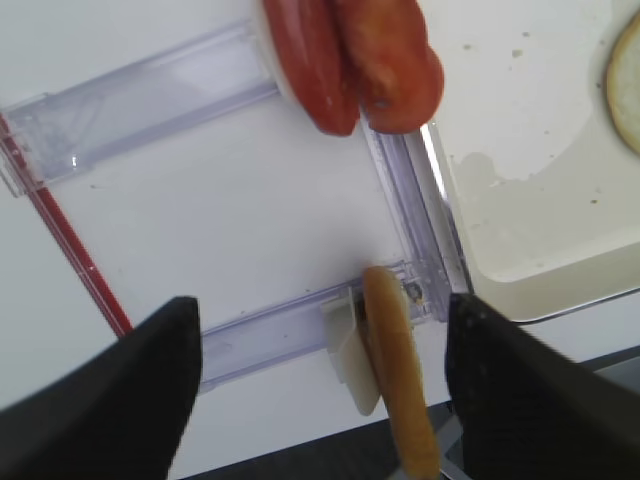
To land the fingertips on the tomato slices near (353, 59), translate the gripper 12 mm right, 58 mm up and 91 mm forward.
